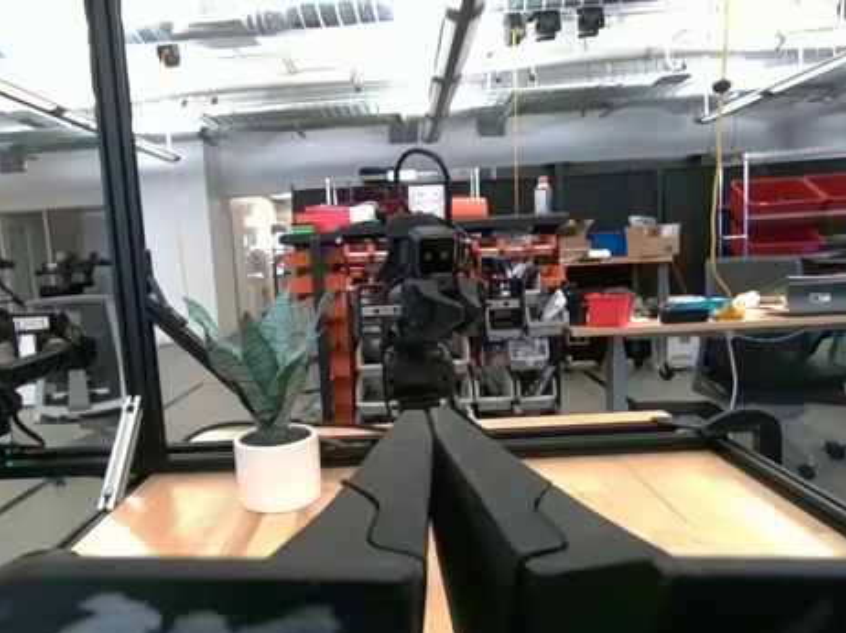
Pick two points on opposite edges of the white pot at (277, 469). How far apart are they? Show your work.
Physical size ≈ 9.3 cm
Opposite edges: (236, 473), (320, 465)
Size in the image = √((320 − 236)² + (473 − 465)²) = 84 px
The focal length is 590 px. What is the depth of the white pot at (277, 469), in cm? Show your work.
Distance from the camera = focal length × physical size ÷ size in the image = 590 × 9.3 ÷ 84 = 65.3 cm
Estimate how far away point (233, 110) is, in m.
4.74
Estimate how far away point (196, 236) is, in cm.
486.0
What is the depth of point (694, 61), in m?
4.36
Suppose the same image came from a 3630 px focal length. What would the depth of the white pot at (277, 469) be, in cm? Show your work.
Distance from the camera = focal length × physical size ÷ size in the image = 3630 × 9.3 ÷ 84 = 401.9 cm
